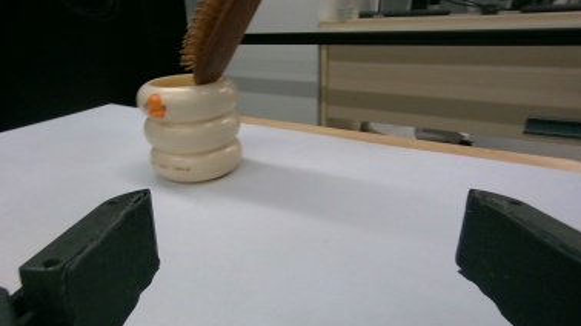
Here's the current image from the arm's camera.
Question: Looking at the cream ribbed ceramic pot located at (194, 122), how wide is it? Give it in centimeters. No need to be exact. Say it as you would aloud.
Answer: Nine centimetres.

Question: Which sits closer to the camera, the cream ribbed ceramic pot located at (194, 122) or the brush located at (223, 16), in this frame?
Answer: The brush.

